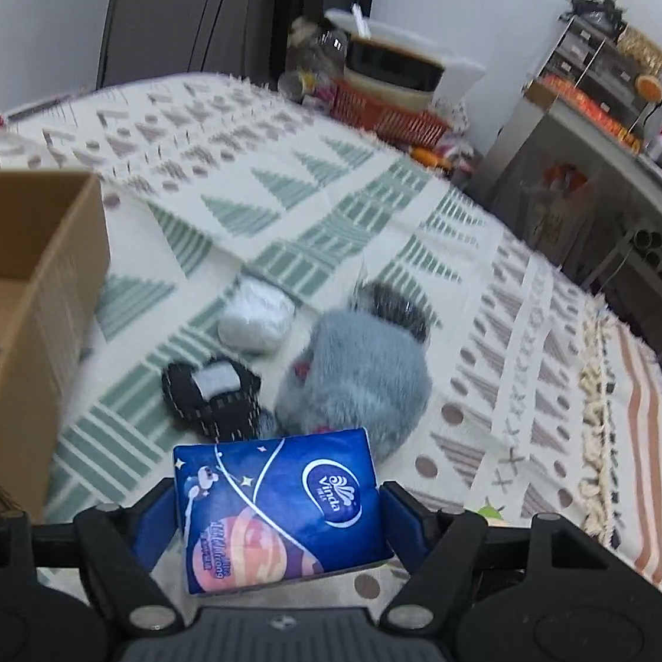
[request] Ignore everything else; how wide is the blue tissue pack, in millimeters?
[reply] 46 mm
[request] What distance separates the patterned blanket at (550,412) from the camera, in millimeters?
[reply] 362 mm
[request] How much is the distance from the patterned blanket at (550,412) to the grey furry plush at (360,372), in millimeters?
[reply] 266 mm
